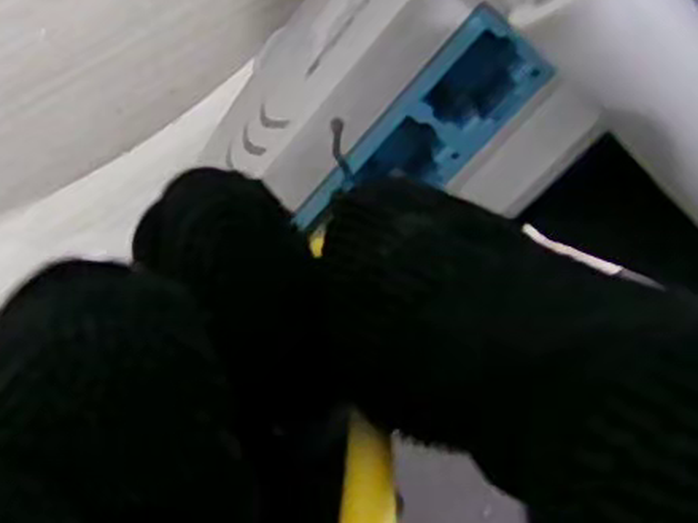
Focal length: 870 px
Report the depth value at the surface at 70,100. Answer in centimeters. 19
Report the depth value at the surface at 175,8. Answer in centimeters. 19
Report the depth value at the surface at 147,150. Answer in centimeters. 23
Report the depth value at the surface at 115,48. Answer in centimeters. 18
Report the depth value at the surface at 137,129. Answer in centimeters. 22
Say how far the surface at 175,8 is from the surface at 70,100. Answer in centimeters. 3
